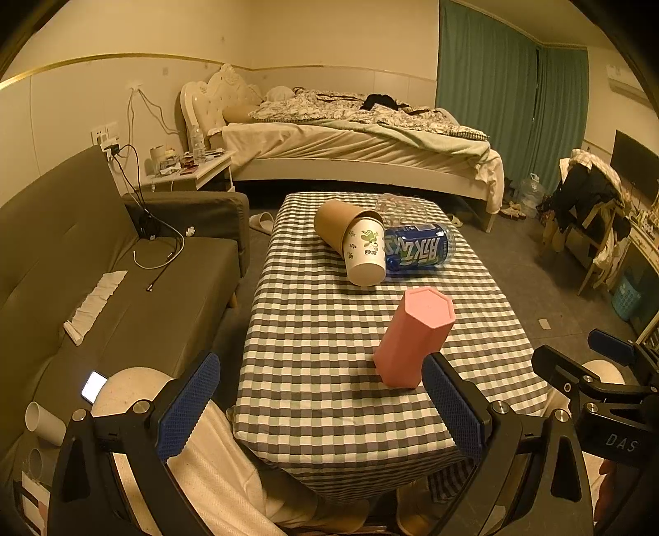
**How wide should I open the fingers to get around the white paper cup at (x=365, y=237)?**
5.7 cm.

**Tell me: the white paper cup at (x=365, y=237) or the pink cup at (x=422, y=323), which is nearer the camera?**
The pink cup.

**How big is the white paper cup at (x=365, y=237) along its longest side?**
9.9 cm.

